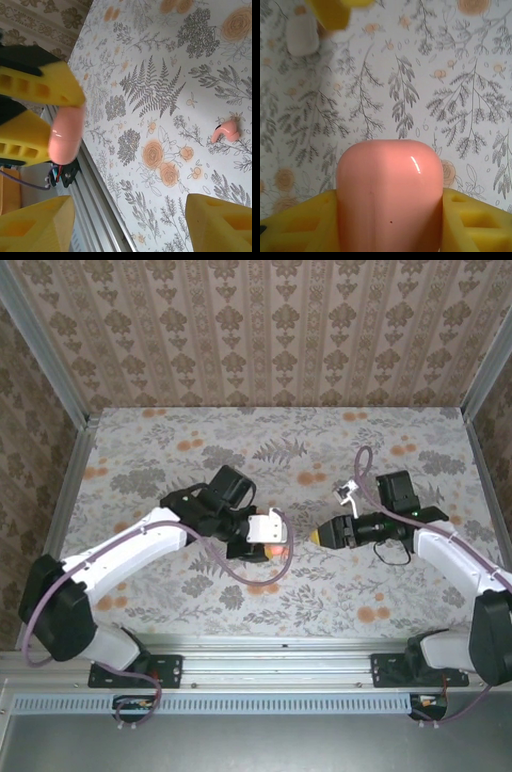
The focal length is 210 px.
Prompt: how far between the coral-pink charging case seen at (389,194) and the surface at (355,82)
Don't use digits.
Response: Twenty-two centimetres

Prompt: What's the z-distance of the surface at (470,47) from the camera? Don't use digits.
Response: Twenty-five centimetres

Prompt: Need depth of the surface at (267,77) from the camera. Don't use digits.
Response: Thirty centimetres

